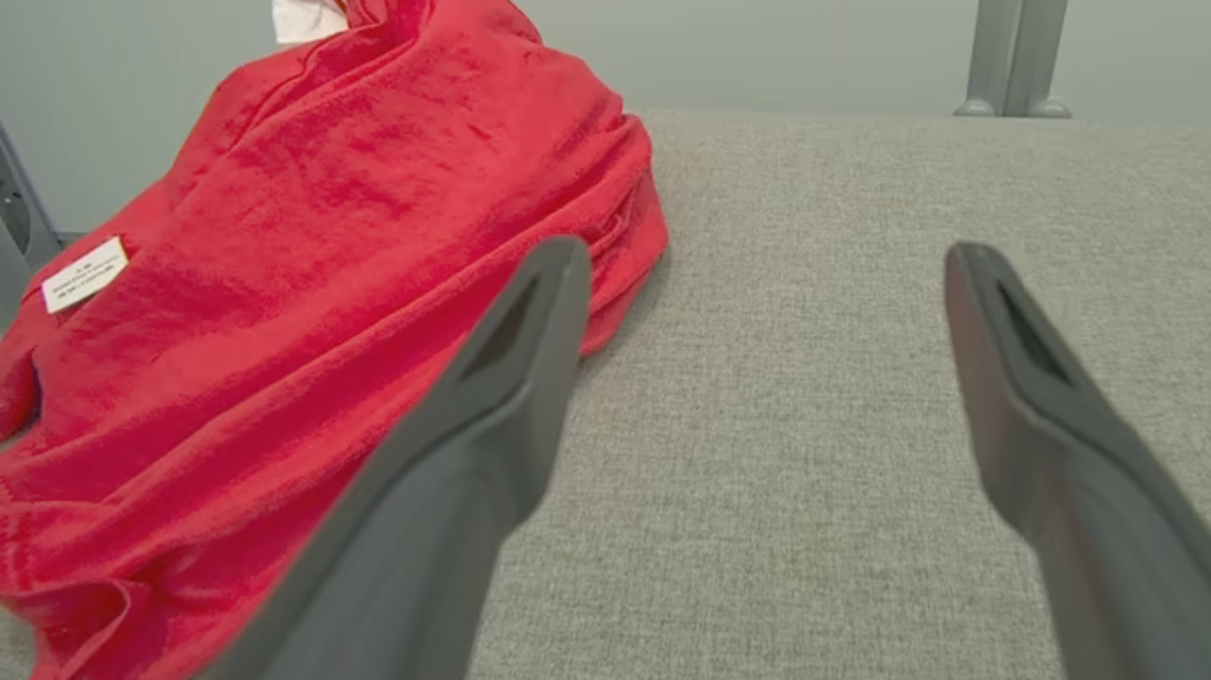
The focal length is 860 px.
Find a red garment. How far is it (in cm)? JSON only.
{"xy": [413, 146], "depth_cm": 30.1}
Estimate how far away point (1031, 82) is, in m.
0.78
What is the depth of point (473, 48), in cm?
31.8
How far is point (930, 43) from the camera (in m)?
0.76
